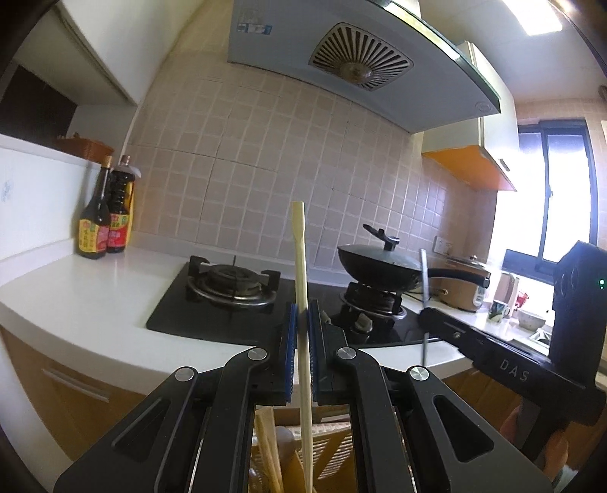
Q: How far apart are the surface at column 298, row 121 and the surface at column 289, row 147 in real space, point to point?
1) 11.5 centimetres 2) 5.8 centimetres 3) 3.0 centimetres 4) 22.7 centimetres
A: 1
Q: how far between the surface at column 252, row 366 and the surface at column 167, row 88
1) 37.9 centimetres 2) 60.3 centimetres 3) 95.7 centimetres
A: 3
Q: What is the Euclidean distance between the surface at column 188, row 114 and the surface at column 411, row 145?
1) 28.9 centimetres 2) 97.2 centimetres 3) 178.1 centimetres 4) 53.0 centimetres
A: 2
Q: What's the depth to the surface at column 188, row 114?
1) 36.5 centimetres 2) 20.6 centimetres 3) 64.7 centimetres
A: 3
